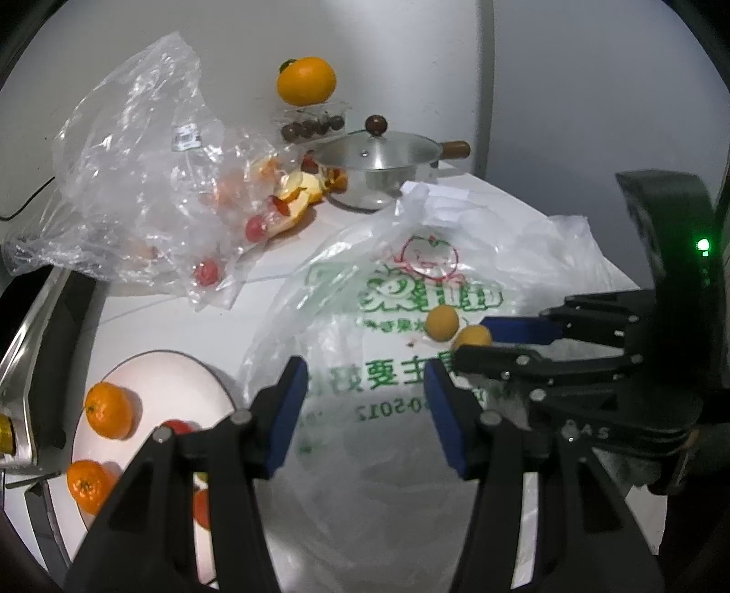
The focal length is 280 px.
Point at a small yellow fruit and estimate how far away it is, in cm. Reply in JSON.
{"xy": [442, 319], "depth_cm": 18.9}
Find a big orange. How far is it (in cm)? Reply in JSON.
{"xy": [308, 81], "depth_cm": 32.9}
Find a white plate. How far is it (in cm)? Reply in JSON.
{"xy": [171, 386], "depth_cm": 16.5}
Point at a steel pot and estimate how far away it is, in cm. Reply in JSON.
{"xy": [366, 165], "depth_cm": 28.8}
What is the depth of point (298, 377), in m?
0.106
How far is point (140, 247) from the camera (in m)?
0.220
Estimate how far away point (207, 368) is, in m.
0.156
